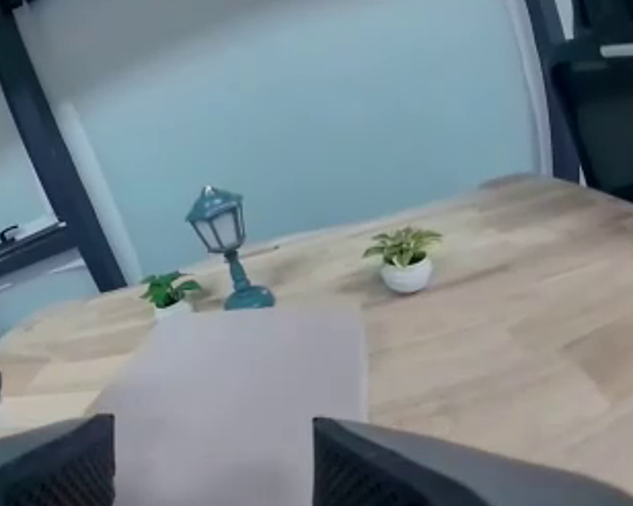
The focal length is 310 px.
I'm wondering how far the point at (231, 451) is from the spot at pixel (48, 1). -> ~1313 millimetres
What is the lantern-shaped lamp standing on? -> It is standing on the wooden table.
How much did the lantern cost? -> I can't tell the lantern's price from a photo.
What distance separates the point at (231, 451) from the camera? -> ~173 millimetres
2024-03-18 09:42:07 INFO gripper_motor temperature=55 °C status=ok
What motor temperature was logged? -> The logged gripper motor temperature was 55 °C.
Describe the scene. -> A tilted view shows a light wooden table with a small teal lantern, two little potted plants and a pale flat sheet or mat. Behind it is a light blue surface with dark frame-like parts on either side. Two dark gripper fingers show at the bottom edge.
